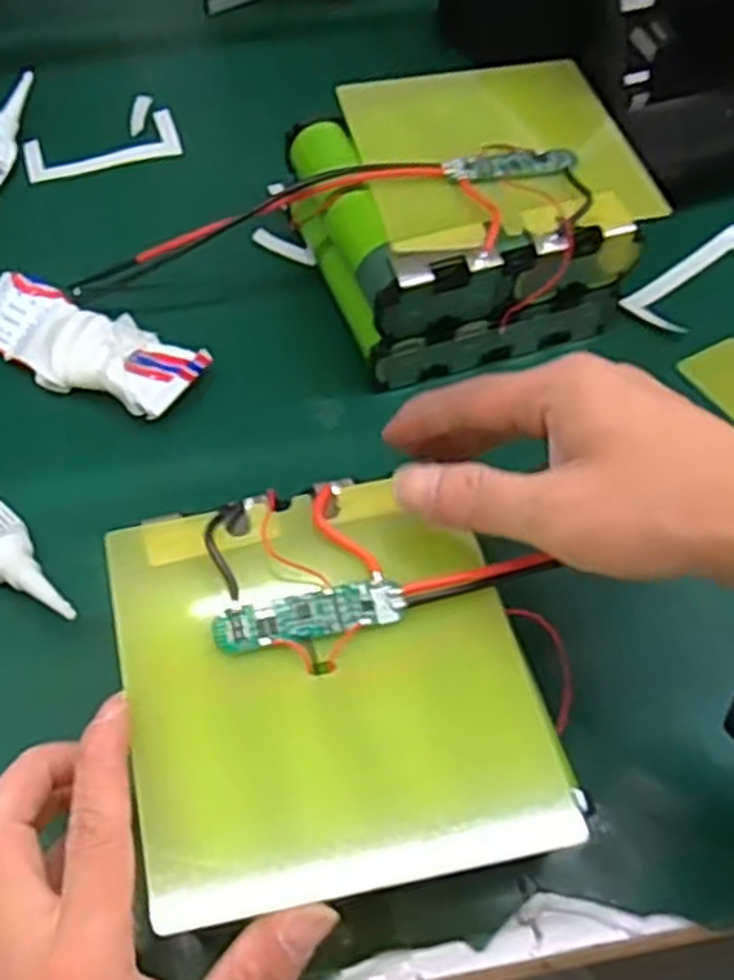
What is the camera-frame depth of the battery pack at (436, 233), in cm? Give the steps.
Opposite edges: (292, 214), (670, 214)
Real span parallel to the image plane ≈ 20.4 cm
Apparent span = 670 − 292 = 378 px
Focal length ≈ 890 px
Depth = focal length × real span ÷ apparent span = 890 × 20.4 ÷ 378 = 48.0 cm
